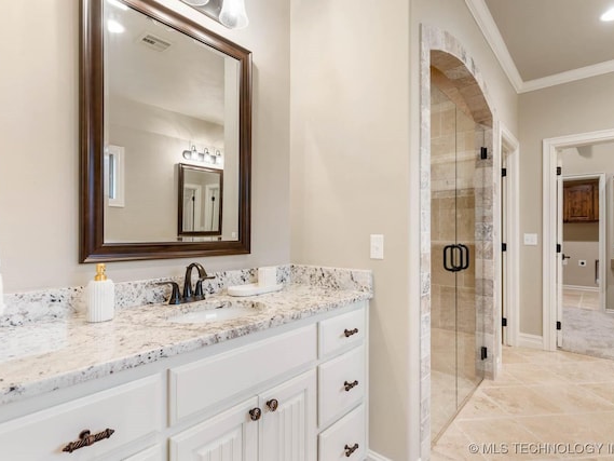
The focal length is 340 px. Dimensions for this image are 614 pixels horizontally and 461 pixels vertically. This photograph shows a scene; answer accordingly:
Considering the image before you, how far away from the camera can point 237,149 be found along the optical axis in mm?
1820

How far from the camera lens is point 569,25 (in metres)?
2.56

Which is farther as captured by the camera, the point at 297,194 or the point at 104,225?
the point at 297,194

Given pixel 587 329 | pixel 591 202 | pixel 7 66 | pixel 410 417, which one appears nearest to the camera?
pixel 7 66

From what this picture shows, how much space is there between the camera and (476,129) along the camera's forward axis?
8.94ft

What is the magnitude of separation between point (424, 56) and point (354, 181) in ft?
2.33

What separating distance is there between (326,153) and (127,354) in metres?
1.41

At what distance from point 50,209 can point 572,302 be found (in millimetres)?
7061

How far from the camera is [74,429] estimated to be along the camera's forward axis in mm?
766

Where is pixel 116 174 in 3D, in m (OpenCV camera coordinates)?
(-0.76, -0.22, 1.38)

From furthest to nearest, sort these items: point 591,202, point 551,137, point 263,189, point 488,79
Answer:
point 591,202 > point 551,137 > point 488,79 > point 263,189

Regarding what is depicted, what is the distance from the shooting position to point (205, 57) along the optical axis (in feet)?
5.54

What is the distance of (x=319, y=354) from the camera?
142cm

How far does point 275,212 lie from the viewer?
2.03 meters

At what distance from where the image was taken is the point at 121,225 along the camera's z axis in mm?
1396

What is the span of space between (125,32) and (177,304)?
3.70 ft

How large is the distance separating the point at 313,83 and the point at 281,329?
1.43 metres

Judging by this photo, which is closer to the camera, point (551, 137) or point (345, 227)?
point (345, 227)

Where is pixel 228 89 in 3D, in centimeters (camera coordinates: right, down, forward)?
(-41, -73, 178)

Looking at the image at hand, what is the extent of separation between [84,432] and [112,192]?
889 millimetres

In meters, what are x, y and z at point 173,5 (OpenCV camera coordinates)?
(-0.61, -1.02, 1.57)

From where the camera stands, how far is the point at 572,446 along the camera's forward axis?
6.14 ft

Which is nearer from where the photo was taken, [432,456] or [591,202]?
[432,456]
